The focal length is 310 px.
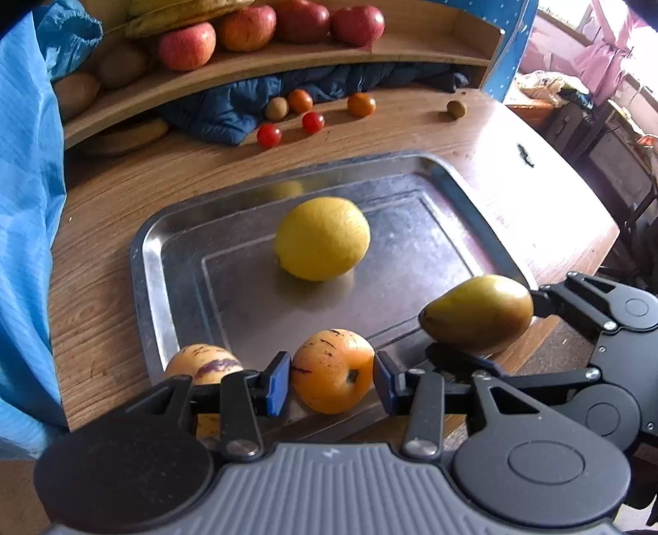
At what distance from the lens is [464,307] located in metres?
0.168

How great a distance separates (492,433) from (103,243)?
293 millimetres

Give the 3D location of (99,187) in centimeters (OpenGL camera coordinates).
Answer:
(-24.4, 10.3, -23.8)

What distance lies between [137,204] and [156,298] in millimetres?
111

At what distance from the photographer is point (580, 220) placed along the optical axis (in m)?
0.309

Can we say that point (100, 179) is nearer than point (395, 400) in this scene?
No

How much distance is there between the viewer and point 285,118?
0.309 meters

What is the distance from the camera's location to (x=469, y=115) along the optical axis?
37.4 centimetres

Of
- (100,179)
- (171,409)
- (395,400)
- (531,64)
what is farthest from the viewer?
(531,64)

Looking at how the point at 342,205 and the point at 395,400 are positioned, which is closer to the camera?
the point at 395,400

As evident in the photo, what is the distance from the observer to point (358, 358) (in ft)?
0.469

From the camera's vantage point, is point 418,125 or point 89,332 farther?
point 418,125

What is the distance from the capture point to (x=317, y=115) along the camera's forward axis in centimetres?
28.5

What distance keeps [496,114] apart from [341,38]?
0.286m

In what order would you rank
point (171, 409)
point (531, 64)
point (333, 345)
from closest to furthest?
point (171, 409) < point (333, 345) < point (531, 64)

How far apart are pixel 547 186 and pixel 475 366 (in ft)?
1.083

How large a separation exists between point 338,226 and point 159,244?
14.3cm

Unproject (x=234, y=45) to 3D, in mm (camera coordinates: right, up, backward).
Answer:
(-108, 265, -247)

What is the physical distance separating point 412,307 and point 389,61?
34.0 cm

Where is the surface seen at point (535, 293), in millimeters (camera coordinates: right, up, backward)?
(139, -6, -173)

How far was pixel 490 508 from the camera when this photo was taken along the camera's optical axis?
0.130 ft

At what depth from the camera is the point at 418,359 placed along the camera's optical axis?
0.202 metres

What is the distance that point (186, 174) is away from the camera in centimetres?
25.5
